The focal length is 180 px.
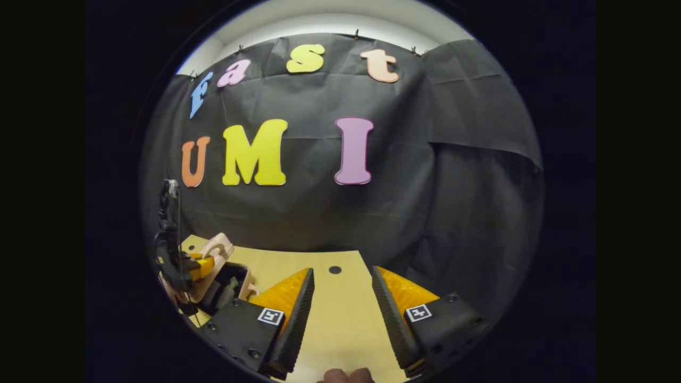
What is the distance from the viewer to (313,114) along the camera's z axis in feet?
2.166

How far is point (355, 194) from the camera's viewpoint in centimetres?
78.0

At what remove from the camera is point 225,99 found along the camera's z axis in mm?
575

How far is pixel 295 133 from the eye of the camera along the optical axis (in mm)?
670

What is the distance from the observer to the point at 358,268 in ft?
2.319

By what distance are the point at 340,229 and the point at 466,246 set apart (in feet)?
2.255

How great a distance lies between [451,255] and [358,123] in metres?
0.923

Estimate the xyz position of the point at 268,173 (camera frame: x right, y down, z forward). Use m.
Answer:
(-0.332, -0.107, 0.697)

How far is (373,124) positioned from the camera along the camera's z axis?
0.693 metres

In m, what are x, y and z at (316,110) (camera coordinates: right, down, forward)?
(-0.119, -0.429, 0.658)

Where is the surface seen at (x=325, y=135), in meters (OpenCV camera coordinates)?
(-0.073, -0.289, 0.684)

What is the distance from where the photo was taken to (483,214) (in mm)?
583

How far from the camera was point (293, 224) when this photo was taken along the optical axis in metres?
0.772

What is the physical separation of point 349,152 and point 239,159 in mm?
513

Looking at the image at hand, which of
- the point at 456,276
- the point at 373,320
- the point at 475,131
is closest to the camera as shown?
the point at 373,320

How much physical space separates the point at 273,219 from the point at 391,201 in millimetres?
592

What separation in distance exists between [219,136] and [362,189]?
792 millimetres

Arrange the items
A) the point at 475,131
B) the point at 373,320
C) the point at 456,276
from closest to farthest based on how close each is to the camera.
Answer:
the point at 373,320 → the point at 475,131 → the point at 456,276

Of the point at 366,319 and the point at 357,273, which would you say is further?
the point at 357,273

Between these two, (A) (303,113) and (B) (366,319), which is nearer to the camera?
(B) (366,319)

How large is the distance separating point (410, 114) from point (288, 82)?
25.88 inches

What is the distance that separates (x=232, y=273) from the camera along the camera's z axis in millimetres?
476
